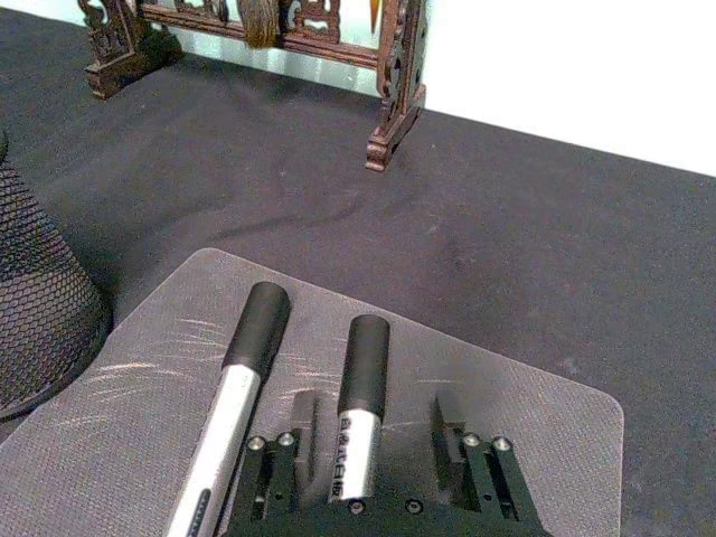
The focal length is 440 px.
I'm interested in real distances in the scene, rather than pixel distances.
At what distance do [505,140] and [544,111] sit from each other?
1.37 inches

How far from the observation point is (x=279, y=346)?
0.209m

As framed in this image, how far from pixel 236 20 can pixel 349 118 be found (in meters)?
0.112

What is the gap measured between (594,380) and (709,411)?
4.8cm

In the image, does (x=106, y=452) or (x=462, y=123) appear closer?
(x=106, y=452)

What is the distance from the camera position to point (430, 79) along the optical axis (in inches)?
13.94

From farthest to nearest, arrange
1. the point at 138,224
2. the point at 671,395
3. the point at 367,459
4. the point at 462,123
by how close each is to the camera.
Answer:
1. the point at 462,123
2. the point at 138,224
3. the point at 671,395
4. the point at 367,459

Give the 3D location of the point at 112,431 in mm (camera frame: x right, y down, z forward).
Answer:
(-101, 68, 181)

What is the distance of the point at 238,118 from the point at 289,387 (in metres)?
0.245

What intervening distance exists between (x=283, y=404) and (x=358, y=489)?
2.39 inches

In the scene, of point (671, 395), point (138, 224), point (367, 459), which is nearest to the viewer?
point (367, 459)

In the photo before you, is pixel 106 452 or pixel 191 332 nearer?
pixel 106 452

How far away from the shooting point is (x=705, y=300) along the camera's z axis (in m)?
0.234

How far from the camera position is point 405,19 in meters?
0.266

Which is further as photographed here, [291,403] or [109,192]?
[109,192]

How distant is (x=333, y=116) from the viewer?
0.358 meters

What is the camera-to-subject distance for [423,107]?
0.369 m

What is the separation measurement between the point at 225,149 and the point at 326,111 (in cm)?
9.2

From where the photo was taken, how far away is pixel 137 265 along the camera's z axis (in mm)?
246

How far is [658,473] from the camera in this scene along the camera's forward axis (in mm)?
174

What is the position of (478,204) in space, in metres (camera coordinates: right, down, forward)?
(0.079, -0.042, 0.285)

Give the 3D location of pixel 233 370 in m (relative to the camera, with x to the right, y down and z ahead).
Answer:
(-0.051, 0.042, 0.182)

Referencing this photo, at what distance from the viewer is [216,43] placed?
423 mm
